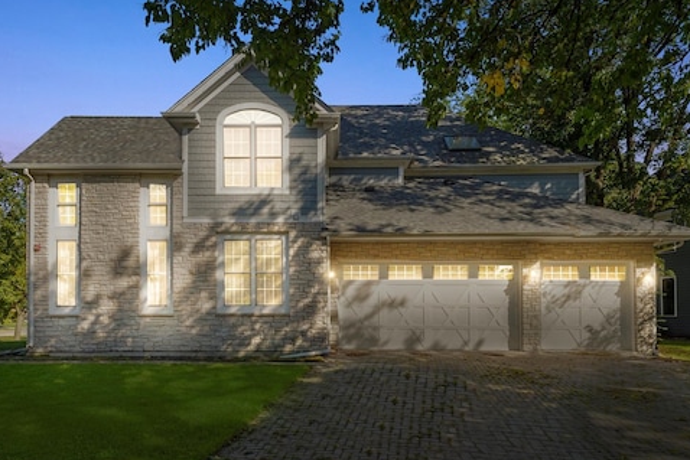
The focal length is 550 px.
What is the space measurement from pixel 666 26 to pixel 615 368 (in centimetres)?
898

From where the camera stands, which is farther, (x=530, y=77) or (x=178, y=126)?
(x=178, y=126)

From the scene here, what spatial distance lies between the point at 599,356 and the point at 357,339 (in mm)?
6720

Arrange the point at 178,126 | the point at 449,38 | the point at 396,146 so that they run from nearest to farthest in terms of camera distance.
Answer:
the point at 449,38 < the point at 178,126 < the point at 396,146

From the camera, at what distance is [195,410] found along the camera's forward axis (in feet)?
28.7

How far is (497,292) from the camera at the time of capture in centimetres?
1619

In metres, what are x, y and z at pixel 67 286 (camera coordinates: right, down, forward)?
(-8.03, 1.62, 15.31)

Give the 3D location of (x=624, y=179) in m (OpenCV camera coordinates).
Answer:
(10.71, -1.92, 21.79)

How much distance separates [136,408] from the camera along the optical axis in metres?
8.81

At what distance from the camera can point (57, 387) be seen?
10.6 m

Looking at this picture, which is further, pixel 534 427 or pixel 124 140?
pixel 124 140

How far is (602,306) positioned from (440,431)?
34.5 feet

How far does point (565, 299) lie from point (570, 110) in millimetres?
7924

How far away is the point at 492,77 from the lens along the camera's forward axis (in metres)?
7.19

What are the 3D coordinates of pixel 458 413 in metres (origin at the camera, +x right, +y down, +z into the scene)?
(1.80, 2.93, 8.74)

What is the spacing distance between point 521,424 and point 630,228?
9.69 meters

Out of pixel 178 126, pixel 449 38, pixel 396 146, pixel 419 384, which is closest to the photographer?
pixel 449 38

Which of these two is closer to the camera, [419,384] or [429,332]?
[419,384]

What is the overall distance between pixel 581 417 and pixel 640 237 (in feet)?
28.9

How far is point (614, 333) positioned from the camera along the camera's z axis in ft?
53.2

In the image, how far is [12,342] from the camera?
78.4 feet

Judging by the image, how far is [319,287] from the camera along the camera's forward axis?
15124 millimetres

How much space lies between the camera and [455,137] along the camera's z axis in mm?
22494
